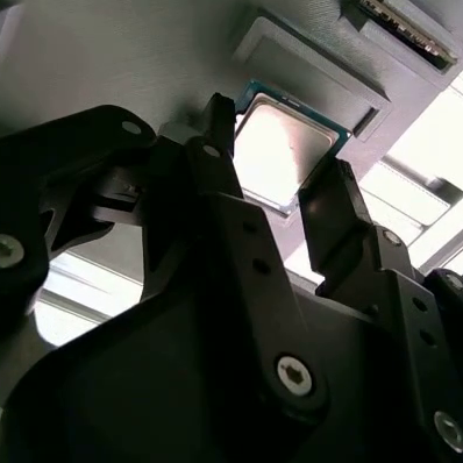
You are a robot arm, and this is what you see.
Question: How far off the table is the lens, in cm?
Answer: 16.2 centimetres.

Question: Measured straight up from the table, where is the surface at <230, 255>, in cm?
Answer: 10.4 centimetres.

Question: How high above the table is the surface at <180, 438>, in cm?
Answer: 13.3 centimetres.

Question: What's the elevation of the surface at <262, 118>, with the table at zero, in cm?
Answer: 3.5 centimetres.

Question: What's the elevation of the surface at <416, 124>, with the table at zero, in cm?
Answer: 0.0 centimetres.

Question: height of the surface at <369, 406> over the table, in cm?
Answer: 12.4 centimetres.

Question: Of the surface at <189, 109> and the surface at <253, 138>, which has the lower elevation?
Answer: The surface at <189, 109>.

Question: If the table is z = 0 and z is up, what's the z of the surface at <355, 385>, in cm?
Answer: 12.1 centimetres.

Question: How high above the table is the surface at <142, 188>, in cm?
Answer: 7.3 centimetres.

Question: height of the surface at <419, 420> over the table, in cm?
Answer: 12.9 centimetres.

